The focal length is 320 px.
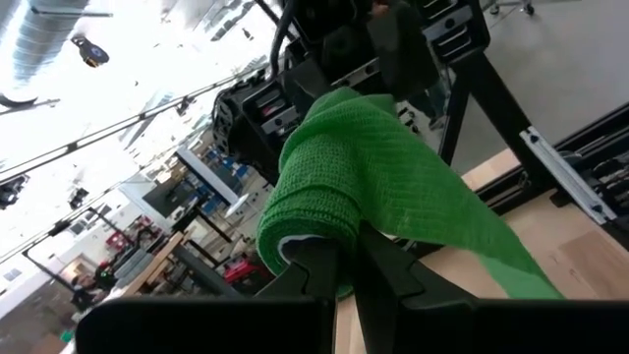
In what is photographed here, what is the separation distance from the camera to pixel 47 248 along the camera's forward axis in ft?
12.444

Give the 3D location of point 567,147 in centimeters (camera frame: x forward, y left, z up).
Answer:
(50.7, -40.4, 5.1)

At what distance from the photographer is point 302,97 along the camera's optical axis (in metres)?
0.235

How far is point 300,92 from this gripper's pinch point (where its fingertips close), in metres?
0.154

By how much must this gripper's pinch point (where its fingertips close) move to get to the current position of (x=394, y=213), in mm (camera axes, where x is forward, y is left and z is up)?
(11, -19, 6)

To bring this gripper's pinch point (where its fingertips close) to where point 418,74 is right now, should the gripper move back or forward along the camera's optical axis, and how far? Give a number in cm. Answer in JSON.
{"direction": "forward", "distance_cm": 10.2}

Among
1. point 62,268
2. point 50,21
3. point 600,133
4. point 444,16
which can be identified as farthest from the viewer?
point 62,268

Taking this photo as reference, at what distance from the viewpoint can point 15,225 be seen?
388.9 cm

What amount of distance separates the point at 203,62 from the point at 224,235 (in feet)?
9.111

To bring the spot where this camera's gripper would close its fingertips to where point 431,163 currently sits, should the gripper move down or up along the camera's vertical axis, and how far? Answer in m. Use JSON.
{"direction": "up", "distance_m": 0.026}

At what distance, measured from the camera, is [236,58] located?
5.165m

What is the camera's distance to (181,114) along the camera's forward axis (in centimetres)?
509.2

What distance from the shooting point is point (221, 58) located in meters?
5.111

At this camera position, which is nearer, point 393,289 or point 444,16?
point 393,289

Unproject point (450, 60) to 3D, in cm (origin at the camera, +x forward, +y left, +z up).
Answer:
(22.3, -9.5, 8.4)

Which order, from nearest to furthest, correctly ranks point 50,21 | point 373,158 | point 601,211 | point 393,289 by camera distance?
point 393,289 < point 373,158 < point 601,211 < point 50,21

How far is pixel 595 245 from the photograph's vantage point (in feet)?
1.270

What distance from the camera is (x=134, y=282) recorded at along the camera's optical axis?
189.7 cm

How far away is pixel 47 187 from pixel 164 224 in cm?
158.3

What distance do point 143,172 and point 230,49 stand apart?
234.2 centimetres

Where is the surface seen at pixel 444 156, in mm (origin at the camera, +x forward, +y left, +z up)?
(499, -201, 36)

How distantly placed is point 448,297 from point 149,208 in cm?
477.2

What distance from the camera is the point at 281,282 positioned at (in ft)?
0.210

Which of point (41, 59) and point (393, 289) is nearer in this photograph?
point (393, 289)

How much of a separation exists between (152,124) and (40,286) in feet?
8.222

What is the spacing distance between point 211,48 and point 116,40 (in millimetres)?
1576

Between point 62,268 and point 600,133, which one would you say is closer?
point 600,133
